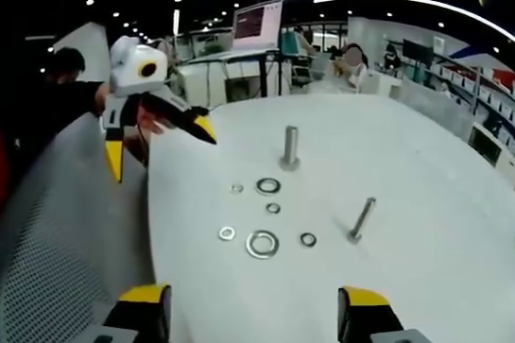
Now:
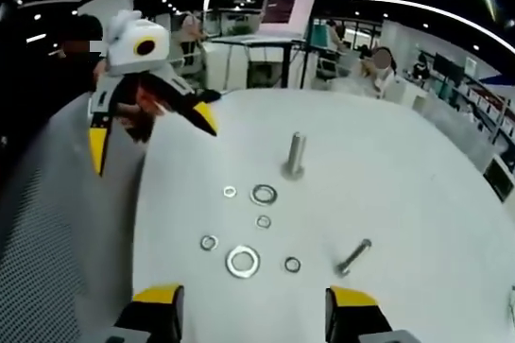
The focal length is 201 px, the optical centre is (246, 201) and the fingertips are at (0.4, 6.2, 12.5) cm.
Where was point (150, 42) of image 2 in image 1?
[152, 64]
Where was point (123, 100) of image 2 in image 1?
[127, 120]
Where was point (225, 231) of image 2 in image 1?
[239, 221]
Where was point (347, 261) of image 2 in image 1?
[356, 226]
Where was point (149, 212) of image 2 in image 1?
[163, 217]
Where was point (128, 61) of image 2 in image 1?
[134, 83]
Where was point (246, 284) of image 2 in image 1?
[268, 263]
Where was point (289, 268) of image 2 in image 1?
[305, 243]
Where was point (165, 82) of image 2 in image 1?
[165, 101]
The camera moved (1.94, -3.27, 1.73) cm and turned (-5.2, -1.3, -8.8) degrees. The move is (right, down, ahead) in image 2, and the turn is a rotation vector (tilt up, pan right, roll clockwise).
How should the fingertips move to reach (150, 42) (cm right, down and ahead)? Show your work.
In image 1: (152, 64)
Lens distortion: too large to triangulate
Depth ≈ 14.9 cm
Right of the camera ≈ -10.5 cm
Down from the camera ≈ -17.6 cm
From the fingertips = (right, down, depth) − fingertips = (-10.5, -17.6, 14.9) − (0.4, 6.2, 12.5) = (-10.9, -23.8, 2.4) cm
Between the fingers? no
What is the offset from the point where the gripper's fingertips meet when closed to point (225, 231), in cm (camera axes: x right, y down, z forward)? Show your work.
In image 1: (239, 221)
Lens distortion: small
With the camera's turn undone = (239, 221) rotated by (5.2, 1.3, 8.8) degrees = (242, 202)
Shift in y = 202 − 231 = -29 px
Pixels from centre = 202 − 201 = 1 px
Depth = (focal length × move down − pixels from centre × move ahead) / shift = (201 × (-3.27) − 1 × 1.73) / (-29) = (-657.27 − 1.73) / (-29) = -659 / (-29) = 22.7 cm
Right of the camera = (x − centre x) × depth / focal length = (225 − 246) × 22.7 / 201 = -2.4 cm
Down from the camera = (y − centre y) × depth / focal length = (231 − 201) × 22.7 / 201 = 3.4 cm
From the fingertips = (right, down, depth) − fingertips = (-2.4, 3.4, 22.7) − (0.4, 6.2, 12.5) = (-2.8, -2.8, 10.2) cm
Between the fingers? no
